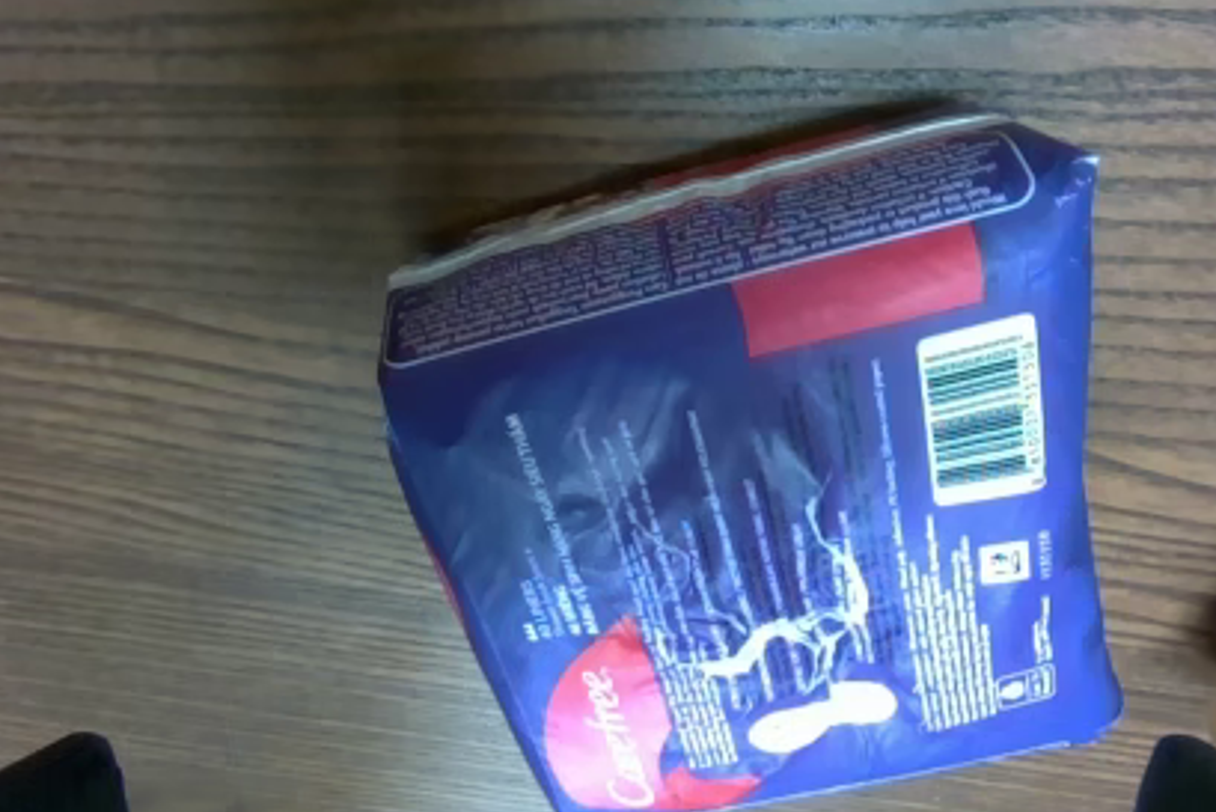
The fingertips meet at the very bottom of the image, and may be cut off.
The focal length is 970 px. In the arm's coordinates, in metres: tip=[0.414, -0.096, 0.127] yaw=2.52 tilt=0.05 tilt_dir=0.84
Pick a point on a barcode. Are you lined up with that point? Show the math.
Barcode: pixel (979, 373)
Spot straight below the gripper: (608, 436)
Error right in the image ≈ 0.059 m
Error up in the image ≈ 0.013 m
Image right, in the arm's axes = (cos(yaw), sin(yaw)) = (cos(2.52), sin(2.52)) = (-0.813, 0.582)
Image up, in the arm's axes = (-sin(yaw), cos(yaw)) = (-0.582, -0.813)
Move = error right × image right + error up × image up = 0.059 × (-0.813, 0.582) + 0.013 × (-0.582, -0.813) = (-0.056, 0.024) m
New position = tip + move = (0.414, -0.096) + (-0.056, 0.024) = (0.358, -0.072) m
Length of the move = √((-0.056)² + 0.024²) = 0.061 m
Lined up (within 0.02 m)? 0.061 ≥ 0.02, so no
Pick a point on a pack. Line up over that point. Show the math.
Pack: pixel (735, 373)
Spot straight below the gripper: (608, 436)
Error right in the image ≈ 0.020 m
Error up in the image ≈ 0.012 m
Image right, in the arm's axes = (cos(yaw), sin(yaw)) = (cos(2.52), sin(2.52)) = (-0.813, 0.582)
Image up, in the arm's axes = (-sin(yaw), cos(yaw)) = (-0.582, -0.813)
Move = error right × image right + error up × image up = 0.020 × (-0.813, 0.582) + 0.012 × (-0.582, -0.813) = (-0.023, 0.002) m
New position = tip + move = (0.414, -0.096) + (-0.023, 0.002) = (0.391, -0.094) m
Length of the move = √((-0.023)² + 0.002²) = 0.023 m
Lined up to begin with (within 0.02 m)? 0.023 ≥ 0.02, so no
